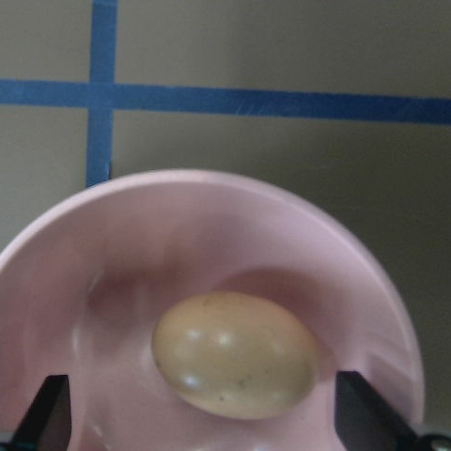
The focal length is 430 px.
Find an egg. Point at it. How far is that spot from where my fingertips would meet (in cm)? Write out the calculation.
Where the fingertips would meet: pixel (198, 383), depth ≈ 16.0 cm
Egg: pixel (234, 352), depth ≈ 14.2 cm
Ahead = object depth − fingertip depth = 14.2 − 16.0 = -1.8 cm
Right of the fingertips ≈ 1.0 cm
Down from the fingertips ≈ -1.7 cm
Distance = √(ahead² + right² + down²) = √((-1.8)² + 1.0² + (-1.7)²) = 2.7 cm
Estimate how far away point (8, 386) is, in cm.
14.7
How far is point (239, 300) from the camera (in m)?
0.15
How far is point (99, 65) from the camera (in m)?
0.17
